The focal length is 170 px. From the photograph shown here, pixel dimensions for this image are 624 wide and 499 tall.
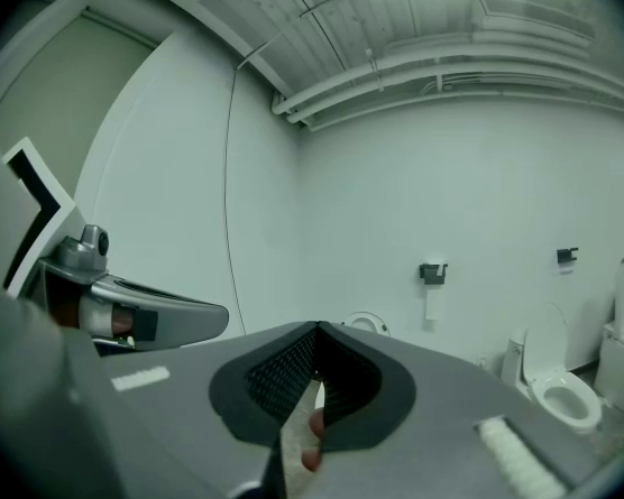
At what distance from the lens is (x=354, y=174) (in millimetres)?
1344

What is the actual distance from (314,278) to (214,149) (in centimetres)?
123.2

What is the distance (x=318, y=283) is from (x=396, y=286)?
2.128 feet

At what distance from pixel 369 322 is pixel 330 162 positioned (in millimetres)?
1379

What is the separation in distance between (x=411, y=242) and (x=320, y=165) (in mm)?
1081

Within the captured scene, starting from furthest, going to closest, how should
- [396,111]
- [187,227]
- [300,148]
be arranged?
[300,148] → [396,111] → [187,227]

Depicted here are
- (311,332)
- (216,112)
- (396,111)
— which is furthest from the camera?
(396,111)

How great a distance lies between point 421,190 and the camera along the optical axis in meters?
1.066

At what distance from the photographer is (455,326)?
89.8cm

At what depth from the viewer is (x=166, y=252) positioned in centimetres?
66.7

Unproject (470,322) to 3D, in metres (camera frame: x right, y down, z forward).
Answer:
(1.075, 0.512, 0.843)

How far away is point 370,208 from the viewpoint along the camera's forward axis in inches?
49.69

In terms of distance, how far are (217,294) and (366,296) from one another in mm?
1025

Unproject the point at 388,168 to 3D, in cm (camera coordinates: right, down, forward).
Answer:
(61.0, -64.4, 119.3)

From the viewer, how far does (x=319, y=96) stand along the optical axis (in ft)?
4.357

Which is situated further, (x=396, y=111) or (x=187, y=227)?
(x=396, y=111)

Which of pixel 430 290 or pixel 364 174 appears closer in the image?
pixel 430 290

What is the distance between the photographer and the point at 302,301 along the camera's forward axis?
1537 mm

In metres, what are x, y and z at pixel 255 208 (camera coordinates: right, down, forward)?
(-0.406, -0.294, 1.163)

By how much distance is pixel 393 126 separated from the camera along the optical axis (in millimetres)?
1173

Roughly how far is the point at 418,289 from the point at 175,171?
164.2 cm

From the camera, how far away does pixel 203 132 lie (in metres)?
0.802

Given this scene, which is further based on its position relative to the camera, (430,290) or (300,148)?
(300,148)
